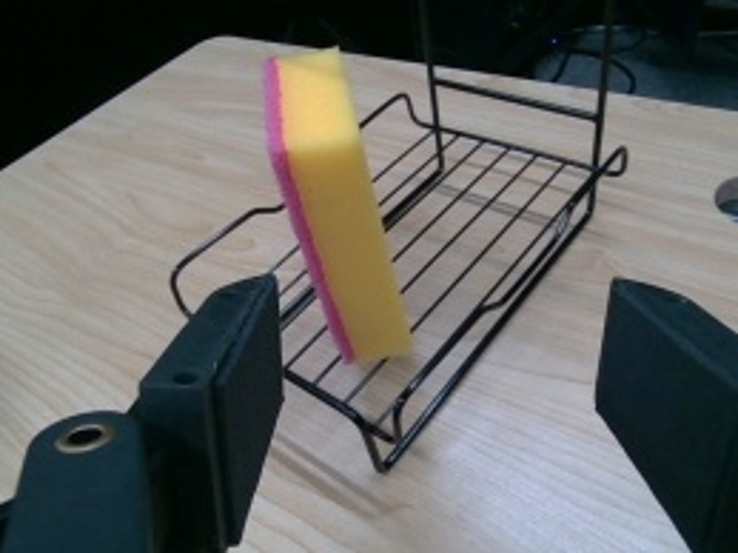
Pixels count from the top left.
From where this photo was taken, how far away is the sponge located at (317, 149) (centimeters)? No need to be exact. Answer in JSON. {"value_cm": 19}
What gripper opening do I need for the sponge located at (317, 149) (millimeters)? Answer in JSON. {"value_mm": 28}
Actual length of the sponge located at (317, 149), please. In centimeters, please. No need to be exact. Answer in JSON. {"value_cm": 12}
